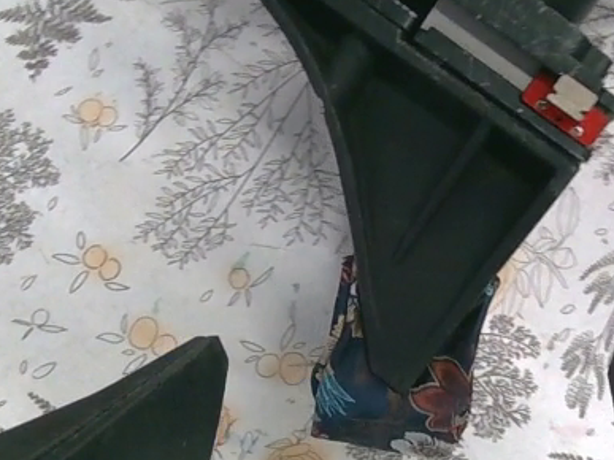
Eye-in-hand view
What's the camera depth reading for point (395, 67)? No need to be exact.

7 inches.

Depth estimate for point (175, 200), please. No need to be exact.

11 inches.

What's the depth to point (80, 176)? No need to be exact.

12 inches.

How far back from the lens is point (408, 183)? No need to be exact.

7 inches.

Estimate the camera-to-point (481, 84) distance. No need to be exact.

6 inches.

